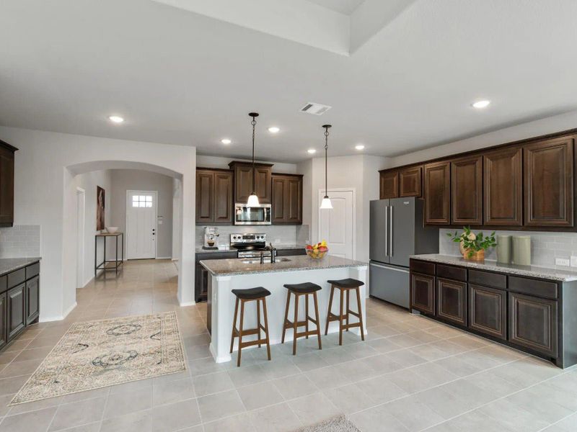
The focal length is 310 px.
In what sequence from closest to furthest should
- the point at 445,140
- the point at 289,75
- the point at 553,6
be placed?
the point at 553,6 < the point at 289,75 < the point at 445,140

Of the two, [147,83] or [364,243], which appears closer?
[147,83]

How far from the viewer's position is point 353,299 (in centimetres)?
415

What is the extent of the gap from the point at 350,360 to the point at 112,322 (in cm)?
316

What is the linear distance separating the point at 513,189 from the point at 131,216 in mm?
9589

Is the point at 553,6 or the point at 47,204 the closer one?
the point at 553,6

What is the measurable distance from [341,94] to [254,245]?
3.65 meters

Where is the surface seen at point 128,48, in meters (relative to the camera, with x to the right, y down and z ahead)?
(-1.13, -1.18, 2.11)

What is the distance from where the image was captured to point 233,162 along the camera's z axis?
5688 millimetres

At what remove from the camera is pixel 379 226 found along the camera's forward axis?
5.47m

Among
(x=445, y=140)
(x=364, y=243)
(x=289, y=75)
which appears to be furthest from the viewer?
(x=364, y=243)

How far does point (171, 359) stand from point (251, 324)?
912 mm

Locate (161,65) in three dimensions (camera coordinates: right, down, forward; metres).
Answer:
(-1.00, -1.18, 2.36)

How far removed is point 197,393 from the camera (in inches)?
99.8

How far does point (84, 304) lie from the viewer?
4.85 metres

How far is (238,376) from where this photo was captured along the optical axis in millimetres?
2823

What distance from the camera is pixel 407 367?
120 inches

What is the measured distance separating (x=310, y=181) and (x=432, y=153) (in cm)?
219

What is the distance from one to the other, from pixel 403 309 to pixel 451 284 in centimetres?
112

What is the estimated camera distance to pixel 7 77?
2.54 meters

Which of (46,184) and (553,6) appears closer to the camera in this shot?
(553,6)

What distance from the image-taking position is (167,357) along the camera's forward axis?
3.13m

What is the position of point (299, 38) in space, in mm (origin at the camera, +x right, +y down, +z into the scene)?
(72, -1196, 2057)
